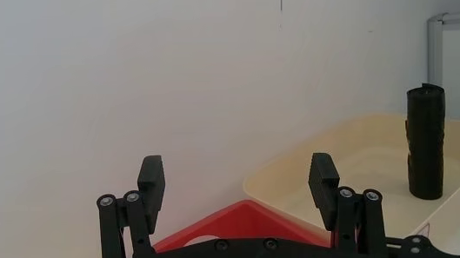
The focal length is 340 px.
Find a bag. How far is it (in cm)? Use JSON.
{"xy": [425, 140], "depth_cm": 46.9}
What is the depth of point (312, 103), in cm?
59.2
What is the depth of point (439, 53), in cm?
82.4
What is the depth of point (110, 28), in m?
0.364
